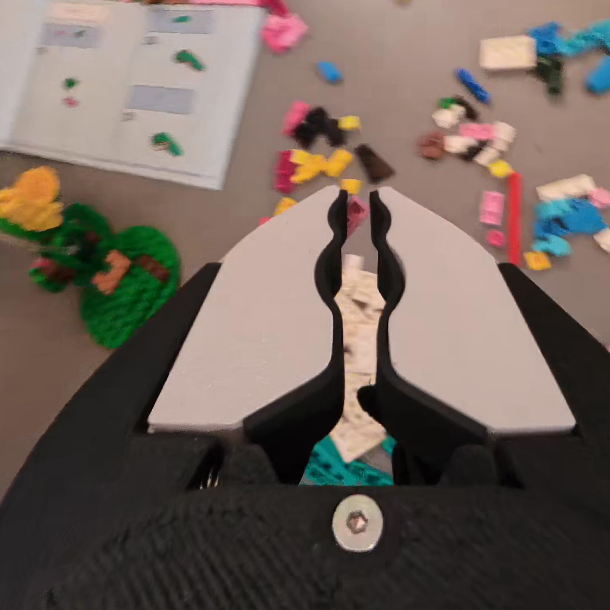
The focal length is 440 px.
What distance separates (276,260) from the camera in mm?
98

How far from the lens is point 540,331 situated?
77 millimetres

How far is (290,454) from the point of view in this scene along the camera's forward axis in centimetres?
8.0

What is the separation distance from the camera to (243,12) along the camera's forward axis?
0.878 feet

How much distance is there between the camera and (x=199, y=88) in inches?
11.10

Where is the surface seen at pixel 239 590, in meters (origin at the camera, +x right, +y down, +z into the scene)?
(-0.006, 0.028, 0.053)

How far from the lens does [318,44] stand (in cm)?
24.8

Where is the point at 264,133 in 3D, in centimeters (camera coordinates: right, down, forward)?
(-2.5, -10.9, 26.4)

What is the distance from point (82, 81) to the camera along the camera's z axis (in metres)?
0.320

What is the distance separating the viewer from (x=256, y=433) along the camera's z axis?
0.232 ft

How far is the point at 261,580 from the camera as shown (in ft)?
0.174

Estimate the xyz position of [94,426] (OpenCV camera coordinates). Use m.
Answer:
(-0.030, 0.016, 0.073)
